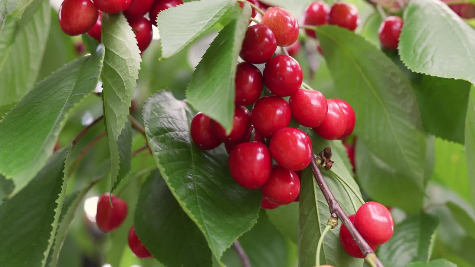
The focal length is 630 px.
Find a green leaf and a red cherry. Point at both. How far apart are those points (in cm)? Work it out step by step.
Green leaf: pixel (119, 89), depth ≈ 30.3 cm
Red cherry: pixel (250, 164), depth ≈ 29.4 cm
Offset across the image ≈ 7.2 cm
Depth offset = 30.3 - 29.4 = 0.9 cm
Straight-line distance = √(offset across the image² + depth offset²) = √(7.2² + 0.9²) = 7.3 cm
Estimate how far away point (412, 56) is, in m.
0.357
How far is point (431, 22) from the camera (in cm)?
37.5
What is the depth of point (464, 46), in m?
0.345
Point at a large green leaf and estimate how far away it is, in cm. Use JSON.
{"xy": [197, 175], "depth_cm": 30.9}
